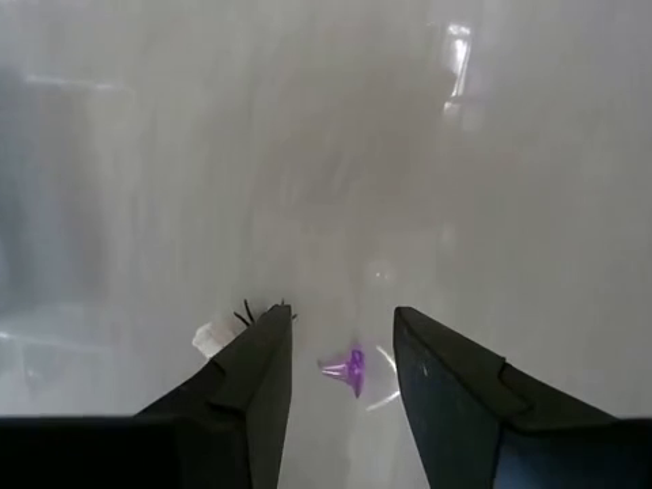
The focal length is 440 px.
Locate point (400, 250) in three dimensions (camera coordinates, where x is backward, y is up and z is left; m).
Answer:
(-0.196, -0.003, -0.032)

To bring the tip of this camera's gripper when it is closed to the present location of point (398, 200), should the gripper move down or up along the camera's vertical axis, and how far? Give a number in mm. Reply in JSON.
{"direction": "up", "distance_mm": 39}

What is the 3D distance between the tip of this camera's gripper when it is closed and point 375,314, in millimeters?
99

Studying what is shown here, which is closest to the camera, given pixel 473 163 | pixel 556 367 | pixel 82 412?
pixel 473 163

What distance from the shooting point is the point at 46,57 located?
18.6 cm

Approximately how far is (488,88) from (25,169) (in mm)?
210

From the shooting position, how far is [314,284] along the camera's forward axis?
8.07 inches

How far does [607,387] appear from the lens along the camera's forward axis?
20.6 cm

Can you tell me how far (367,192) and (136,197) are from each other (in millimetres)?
107

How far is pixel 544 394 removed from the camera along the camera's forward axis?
6.5 cm

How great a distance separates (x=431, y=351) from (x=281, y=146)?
0.128 meters

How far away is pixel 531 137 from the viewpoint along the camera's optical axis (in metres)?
0.177

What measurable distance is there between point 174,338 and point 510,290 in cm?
16.3

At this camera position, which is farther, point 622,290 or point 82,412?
point 82,412

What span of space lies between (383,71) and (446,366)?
0.133m

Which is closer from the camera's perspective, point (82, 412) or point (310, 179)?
point (310, 179)

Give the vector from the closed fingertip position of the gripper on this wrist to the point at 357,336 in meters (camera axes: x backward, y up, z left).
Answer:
(-0.101, -0.024, -0.010)

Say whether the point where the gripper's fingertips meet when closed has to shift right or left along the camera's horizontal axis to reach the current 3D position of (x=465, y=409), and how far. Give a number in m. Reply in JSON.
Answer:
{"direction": "right", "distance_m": 0.017}

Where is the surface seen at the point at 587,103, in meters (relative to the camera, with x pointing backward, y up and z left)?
(-0.171, 0.053, -0.099)

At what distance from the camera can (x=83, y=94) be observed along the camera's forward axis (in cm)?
18.9

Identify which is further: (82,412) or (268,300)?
(82,412)

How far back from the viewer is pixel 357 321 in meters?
0.208

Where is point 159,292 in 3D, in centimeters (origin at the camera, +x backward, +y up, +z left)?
(-21.5, -2.4, 8.3)

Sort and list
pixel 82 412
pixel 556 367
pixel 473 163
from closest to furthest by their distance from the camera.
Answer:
pixel 473 163 → pixel 556 367 → pixel 82 412

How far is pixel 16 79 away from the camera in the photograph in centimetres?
19.0

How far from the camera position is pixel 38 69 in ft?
0.616

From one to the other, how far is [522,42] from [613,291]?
11.0cm
